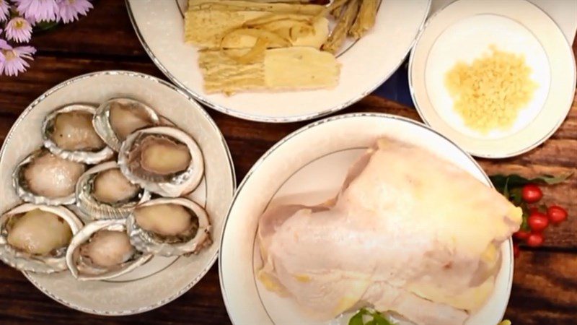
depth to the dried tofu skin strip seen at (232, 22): 36.8 inches
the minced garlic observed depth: 38.2 inches
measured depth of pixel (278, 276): 36.0 inches
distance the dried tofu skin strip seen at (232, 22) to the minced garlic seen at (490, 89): 9.5 inches
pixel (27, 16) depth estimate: 35.0 inches
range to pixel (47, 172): 38.2 inches
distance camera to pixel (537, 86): 38.5 inches
